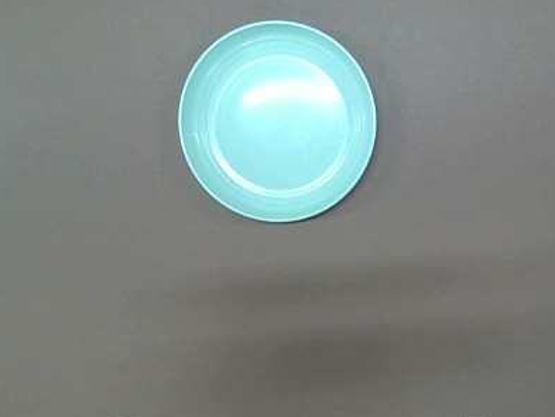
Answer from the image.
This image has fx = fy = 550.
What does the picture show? A shiny turquoise plate sits on a plain grey surface with soft, dark shadows below it.
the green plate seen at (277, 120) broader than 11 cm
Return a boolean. True
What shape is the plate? The plate is round.
